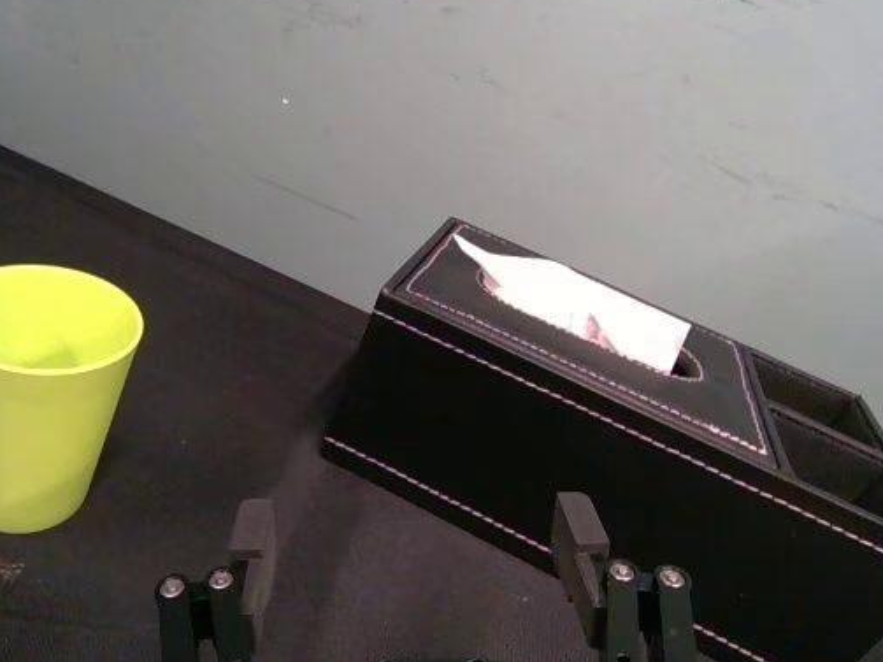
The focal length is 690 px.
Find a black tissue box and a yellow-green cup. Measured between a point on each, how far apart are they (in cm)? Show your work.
Black tissue box: at (739, 469), depth ≈ 26.8 cm
Yellow-green cup: at (37, 341), depth ≈ 25.9 cm
Gap across the image ≈ 27.4 cm
Depth gap = 26.8 − 25.9 = 0.9 cm
Total distance = √(gap across the image² + depth gap²) = √(27.4² + 0.9²) = 27.4 cm
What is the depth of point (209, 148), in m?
0.76
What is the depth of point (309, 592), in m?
0.27
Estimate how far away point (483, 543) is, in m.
0.32
